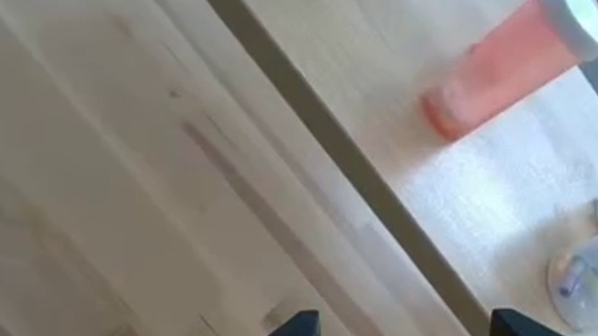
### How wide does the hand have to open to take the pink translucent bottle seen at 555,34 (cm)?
2.6 centimeters

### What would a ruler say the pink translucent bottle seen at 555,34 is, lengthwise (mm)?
66 millimeters

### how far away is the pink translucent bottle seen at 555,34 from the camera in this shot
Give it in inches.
6.5 inches

